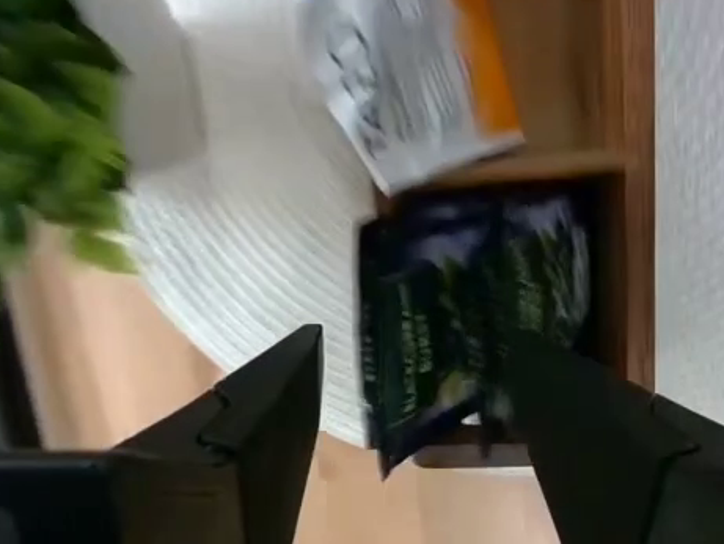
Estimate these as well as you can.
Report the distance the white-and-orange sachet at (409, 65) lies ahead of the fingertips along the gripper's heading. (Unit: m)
0.049
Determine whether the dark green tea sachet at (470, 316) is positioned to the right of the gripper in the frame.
yep
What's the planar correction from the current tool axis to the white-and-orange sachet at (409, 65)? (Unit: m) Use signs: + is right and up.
(-0.003, 0.059)
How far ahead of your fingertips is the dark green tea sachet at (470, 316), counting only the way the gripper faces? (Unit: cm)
3.1
